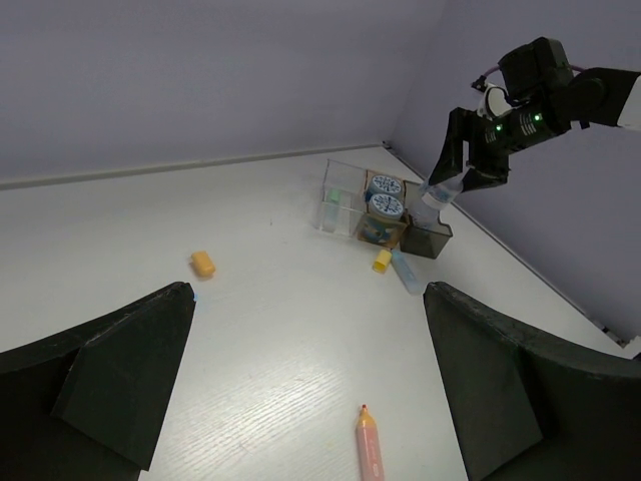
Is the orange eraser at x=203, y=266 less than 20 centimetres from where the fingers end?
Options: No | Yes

No

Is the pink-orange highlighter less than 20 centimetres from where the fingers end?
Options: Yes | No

No

